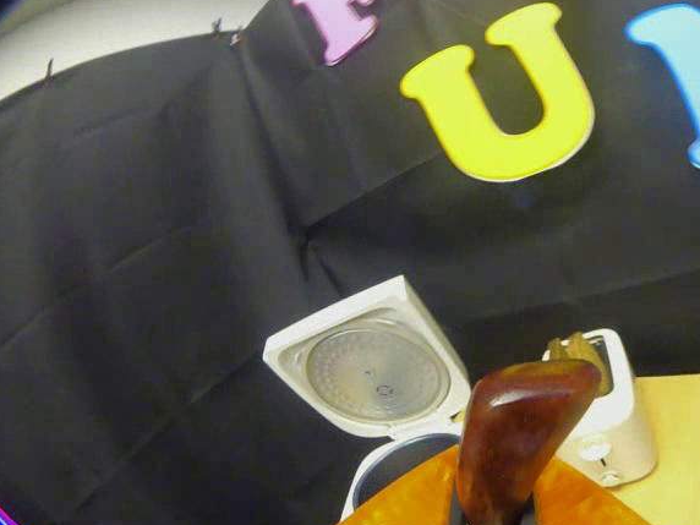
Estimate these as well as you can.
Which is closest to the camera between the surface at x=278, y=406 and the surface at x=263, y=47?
the surface at x=263, y=47
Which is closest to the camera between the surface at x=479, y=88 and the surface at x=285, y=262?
the surface at x=479, y=88
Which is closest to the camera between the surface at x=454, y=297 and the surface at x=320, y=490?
the surface at x=454, y=297
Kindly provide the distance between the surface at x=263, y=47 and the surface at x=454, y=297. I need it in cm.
approx. 92.3 cm
